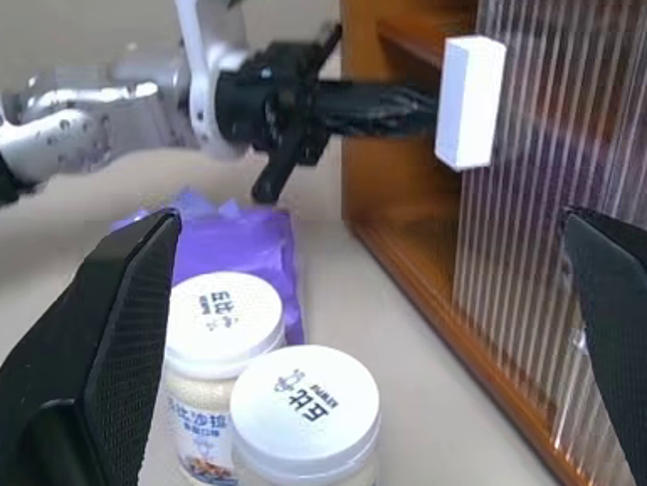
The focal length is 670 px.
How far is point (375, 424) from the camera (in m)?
0.229
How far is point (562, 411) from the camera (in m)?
0.292
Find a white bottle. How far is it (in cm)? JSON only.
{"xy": [305, 402], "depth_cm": 23.3}
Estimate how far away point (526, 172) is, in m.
0.288
